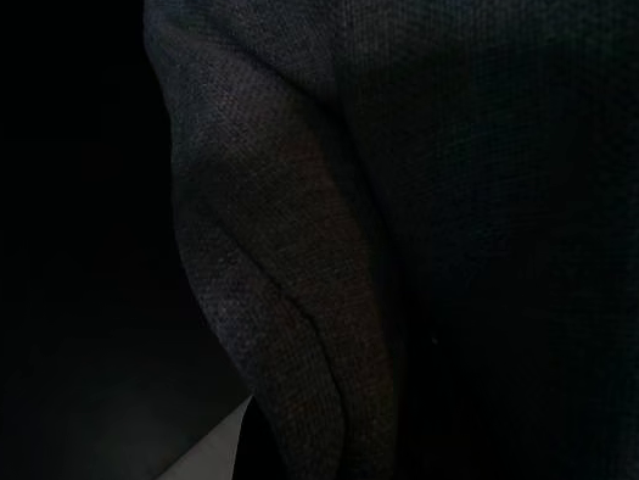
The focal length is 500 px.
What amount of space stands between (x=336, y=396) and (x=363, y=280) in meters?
0.017

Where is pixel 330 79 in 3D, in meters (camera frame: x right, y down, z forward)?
(0.002, -0.023, 0.073)

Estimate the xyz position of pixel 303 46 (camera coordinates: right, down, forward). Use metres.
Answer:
(-0.002, -0.028, 0.073)

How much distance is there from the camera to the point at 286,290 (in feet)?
0.209

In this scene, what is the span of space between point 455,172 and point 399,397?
0.105ft

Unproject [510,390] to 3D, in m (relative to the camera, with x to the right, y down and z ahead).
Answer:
(0.027, 0.021, 0.069)

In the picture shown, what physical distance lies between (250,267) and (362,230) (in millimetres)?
18

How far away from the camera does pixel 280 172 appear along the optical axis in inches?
2.80

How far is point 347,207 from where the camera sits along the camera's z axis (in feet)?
0.241

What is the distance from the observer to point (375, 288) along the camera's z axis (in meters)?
0.072

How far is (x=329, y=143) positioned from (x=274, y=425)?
0.041 meters

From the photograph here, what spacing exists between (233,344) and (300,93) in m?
0.039

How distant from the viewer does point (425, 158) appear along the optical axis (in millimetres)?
67

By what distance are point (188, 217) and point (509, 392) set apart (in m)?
0.052

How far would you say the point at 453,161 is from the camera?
2.57 inches

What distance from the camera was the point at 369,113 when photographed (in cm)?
6.9

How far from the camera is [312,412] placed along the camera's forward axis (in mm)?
61

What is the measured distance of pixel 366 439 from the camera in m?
0.064
